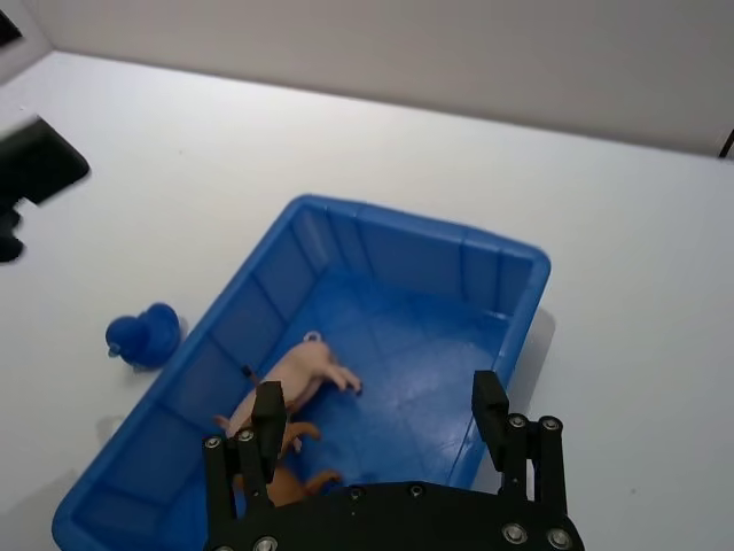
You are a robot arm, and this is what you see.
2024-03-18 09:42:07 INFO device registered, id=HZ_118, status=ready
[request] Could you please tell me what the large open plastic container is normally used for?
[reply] It is normally used for holding and storing items.
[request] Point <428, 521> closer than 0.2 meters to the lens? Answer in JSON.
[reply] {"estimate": true}
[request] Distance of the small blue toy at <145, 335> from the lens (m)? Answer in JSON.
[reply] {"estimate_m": 0.33}
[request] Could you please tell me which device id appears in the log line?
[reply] HZ_118
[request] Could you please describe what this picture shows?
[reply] A black two-fingered gripper is held over a blue plastic bin containing a pink toy pig and an orange-brown toy figure, with a small blue toy beside the bin on a white surface.
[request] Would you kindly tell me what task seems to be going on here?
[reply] Sorting or picking up toys
